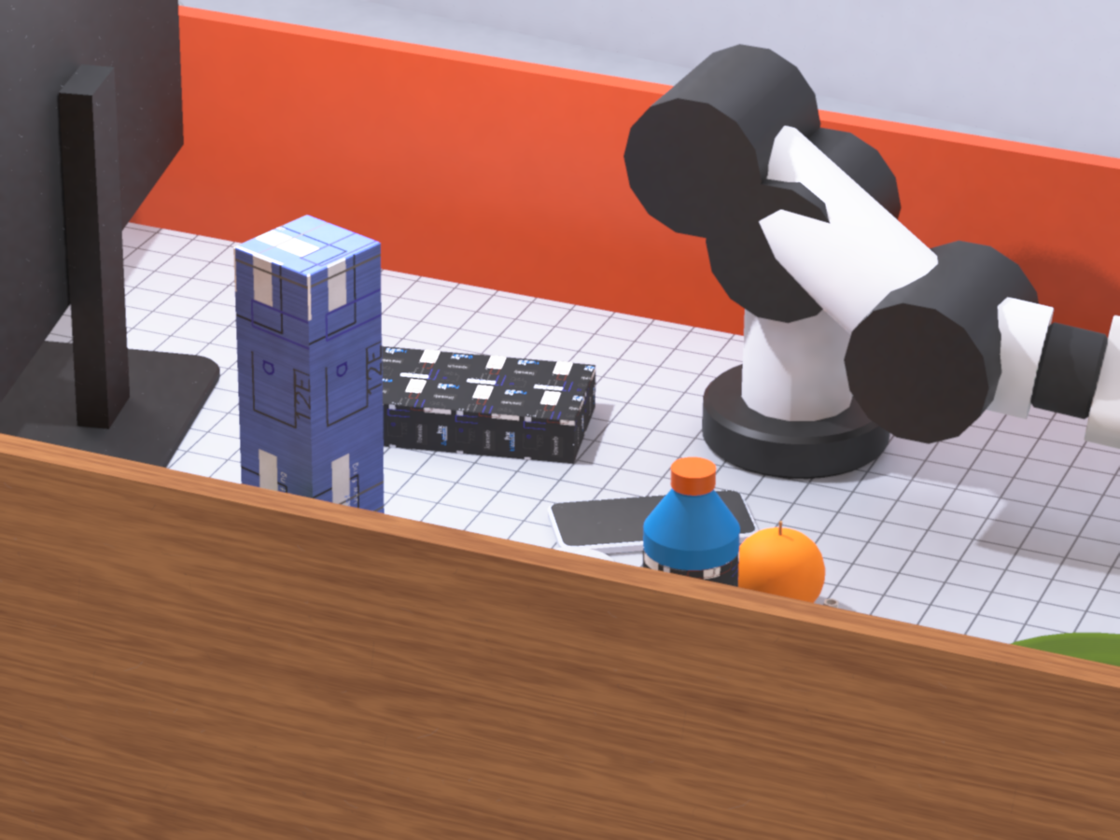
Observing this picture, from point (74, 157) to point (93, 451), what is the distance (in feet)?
0.734

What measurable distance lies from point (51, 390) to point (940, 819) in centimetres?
111.9

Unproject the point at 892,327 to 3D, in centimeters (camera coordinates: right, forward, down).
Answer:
(23.3, 268.0, -6.5)

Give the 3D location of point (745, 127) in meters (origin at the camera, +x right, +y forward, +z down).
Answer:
(0.132, 2.734, -0.209)

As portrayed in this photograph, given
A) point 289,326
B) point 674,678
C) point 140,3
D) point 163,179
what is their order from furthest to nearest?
point 163,179
point 140,3
point 289,326
point 674,678

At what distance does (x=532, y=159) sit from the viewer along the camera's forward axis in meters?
3.150

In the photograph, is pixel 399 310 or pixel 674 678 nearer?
pixel 674 678

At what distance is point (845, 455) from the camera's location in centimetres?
282.5

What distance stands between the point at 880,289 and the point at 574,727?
28.65 inches

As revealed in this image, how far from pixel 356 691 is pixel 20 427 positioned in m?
0.821

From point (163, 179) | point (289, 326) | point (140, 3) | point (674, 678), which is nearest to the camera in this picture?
point (674, 678)

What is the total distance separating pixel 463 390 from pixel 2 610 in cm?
73.6

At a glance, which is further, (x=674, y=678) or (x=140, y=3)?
(x=140, y=3)

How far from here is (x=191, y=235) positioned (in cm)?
320.6

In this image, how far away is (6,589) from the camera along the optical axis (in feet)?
7.161

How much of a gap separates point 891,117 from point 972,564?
9.884ft

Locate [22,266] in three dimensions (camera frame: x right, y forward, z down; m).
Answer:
(-0.381, 2.710, -0.109)

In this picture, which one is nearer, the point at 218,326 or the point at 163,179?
the point at 218,326

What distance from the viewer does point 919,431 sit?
8.877 ft

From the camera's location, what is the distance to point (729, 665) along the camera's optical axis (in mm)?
2012

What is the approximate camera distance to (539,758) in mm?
2087

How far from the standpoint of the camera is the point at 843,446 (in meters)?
2.821

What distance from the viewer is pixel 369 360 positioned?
8.829ft
